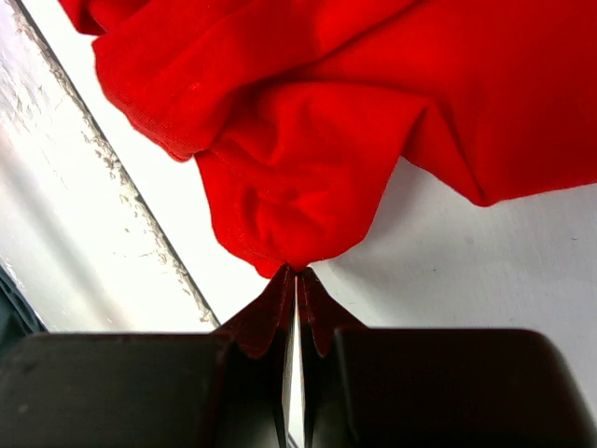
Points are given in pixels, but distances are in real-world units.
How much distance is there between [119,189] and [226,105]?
0.546 ft

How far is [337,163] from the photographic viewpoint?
11.4 centimetres

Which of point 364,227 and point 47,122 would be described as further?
point 47,122

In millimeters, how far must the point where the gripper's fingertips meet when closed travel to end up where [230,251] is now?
31

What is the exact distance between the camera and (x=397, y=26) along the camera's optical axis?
9.3 cm

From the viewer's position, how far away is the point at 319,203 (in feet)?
0.406

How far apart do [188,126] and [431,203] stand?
0.269ft

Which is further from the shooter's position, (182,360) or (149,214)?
(149,214)

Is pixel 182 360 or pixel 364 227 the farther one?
pixel 364 227

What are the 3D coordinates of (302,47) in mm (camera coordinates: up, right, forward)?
(49, 2, 101)

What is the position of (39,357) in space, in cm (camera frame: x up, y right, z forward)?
(-1.2, -2.3, 3.2)

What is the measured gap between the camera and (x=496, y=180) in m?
0.097

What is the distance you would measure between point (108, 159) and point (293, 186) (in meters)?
0.164

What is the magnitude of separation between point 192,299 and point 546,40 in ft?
0.792

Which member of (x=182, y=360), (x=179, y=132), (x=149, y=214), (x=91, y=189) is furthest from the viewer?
(x=91, y=189)

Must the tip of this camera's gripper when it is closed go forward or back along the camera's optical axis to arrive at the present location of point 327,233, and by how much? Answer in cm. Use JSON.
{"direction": "back", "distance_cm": 2.2}

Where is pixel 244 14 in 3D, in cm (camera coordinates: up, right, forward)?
(5.5, -1.3, 9.7)

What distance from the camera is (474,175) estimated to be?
0.100 meters

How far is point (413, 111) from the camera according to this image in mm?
96

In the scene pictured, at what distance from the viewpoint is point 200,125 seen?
0.369 ft

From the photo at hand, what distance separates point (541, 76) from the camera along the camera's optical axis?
0.084 meters

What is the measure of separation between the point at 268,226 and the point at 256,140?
3.3cm

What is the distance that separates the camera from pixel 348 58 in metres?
0.103

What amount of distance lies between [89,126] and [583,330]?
266mm

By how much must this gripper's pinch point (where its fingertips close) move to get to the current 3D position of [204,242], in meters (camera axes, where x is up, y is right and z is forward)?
(0.009, -0.053, 0.067)

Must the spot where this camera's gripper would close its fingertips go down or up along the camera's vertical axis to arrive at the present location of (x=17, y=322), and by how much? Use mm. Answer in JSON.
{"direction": "down", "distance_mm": 215}

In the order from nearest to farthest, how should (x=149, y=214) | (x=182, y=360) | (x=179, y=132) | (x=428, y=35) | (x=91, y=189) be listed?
1. (x=182, y=360)
2. (x=428, y=35)
3. (x=179, y=132)
4. (x=149, y=214)
5. (x=91, y=189)
